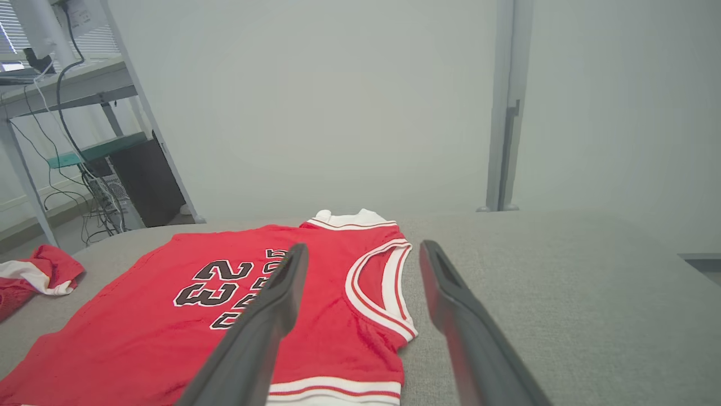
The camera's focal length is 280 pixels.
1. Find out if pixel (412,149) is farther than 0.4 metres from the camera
yep
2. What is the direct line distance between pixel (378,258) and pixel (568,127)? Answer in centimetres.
about 60.5 centimetres
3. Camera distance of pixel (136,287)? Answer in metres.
about 0.385 metres
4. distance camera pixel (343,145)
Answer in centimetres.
about 77.3 centimetres
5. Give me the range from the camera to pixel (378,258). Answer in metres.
about 0.372 metres
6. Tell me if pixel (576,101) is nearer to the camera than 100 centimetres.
yep
